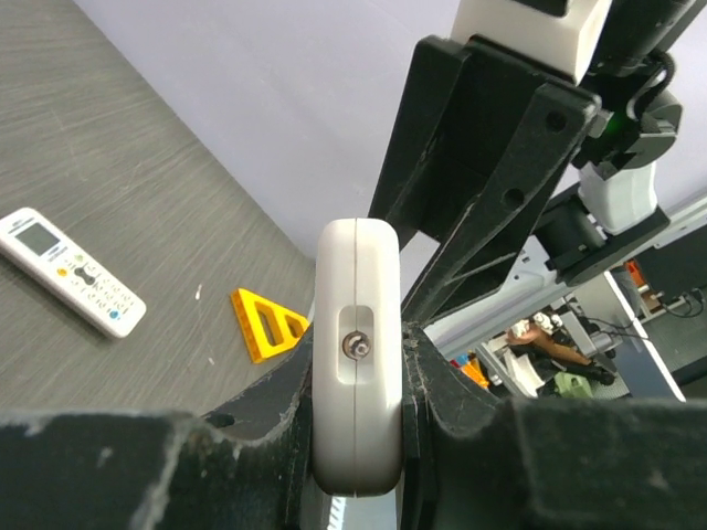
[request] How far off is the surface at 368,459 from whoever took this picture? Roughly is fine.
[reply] Depth: 9 centimetres.
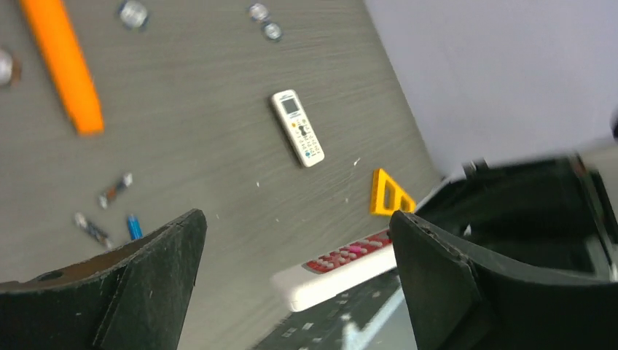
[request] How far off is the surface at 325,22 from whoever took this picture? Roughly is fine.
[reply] Depth: 68 centimetres.
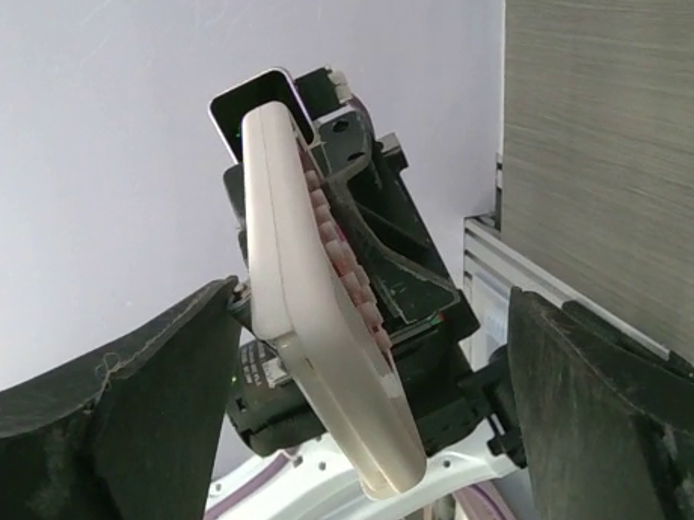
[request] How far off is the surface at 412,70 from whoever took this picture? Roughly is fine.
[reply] Depth: 71 centimetres.
